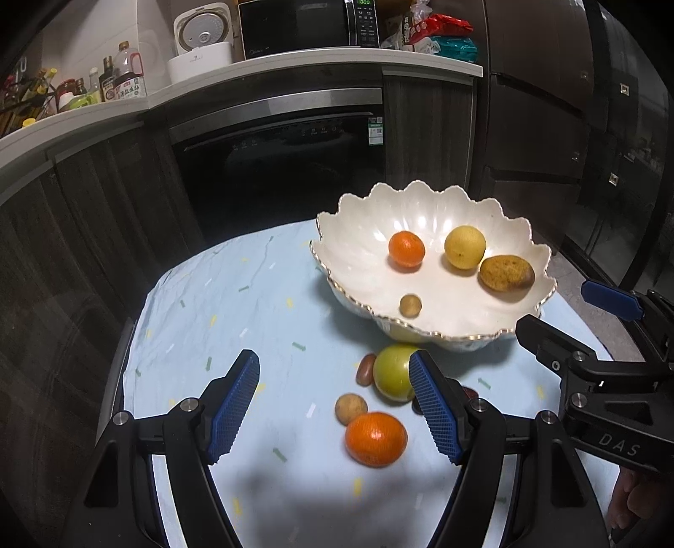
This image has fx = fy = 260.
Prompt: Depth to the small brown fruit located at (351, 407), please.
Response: That's 18.7 cm.

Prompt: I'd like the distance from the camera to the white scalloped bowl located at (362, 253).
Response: About 33.8 cm.

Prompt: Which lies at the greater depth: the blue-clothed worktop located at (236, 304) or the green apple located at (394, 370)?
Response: That's the blue-clothed worktop.

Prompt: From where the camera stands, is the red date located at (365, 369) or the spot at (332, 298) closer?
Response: Going with the red date located at (365, 369).

